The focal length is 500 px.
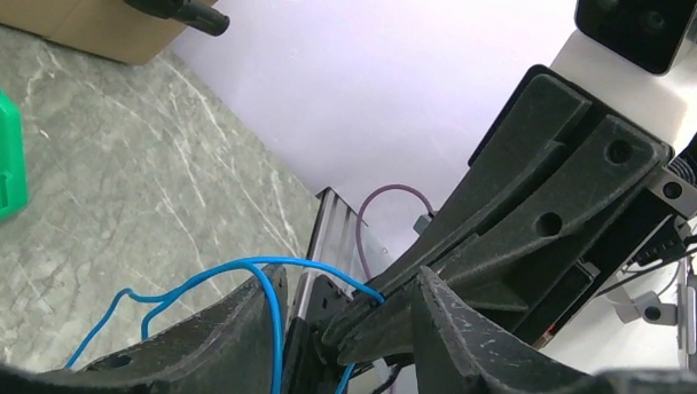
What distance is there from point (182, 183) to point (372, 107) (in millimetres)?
294

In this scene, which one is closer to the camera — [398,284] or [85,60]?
[398,284]

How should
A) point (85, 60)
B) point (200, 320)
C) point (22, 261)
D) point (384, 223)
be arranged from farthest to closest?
point (384, 223) > point (85, 60) > point (22, 261) > point (200, 320)

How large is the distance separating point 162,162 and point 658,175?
446 millimetres

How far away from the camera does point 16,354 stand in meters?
0.301

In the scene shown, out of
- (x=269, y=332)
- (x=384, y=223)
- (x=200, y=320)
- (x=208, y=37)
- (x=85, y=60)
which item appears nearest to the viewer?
(x=200, y=320)

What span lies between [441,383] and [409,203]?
2.223 feet

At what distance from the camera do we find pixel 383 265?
2.527ft

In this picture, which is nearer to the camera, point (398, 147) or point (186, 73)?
point (186, 73)

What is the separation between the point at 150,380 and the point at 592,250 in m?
0.174

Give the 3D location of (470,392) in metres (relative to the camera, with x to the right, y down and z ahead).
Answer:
(0.017, 0.027, 0.067)

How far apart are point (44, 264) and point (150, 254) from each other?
89 millimetres

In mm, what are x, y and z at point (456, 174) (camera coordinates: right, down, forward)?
(161, -33, 729)

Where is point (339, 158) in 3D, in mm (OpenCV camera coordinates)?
(-12, -56, 737)

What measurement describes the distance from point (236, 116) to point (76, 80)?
0.223 metres

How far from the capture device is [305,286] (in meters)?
0.574

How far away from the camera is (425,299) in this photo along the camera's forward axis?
0.116 metres

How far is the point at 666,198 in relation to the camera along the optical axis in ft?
0.549

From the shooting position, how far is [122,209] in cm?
42.7

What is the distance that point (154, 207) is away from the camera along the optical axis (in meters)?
0.458

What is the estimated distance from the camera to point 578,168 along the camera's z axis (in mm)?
165

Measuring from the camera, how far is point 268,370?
0.410 ft

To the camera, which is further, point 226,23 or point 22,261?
point 226,23
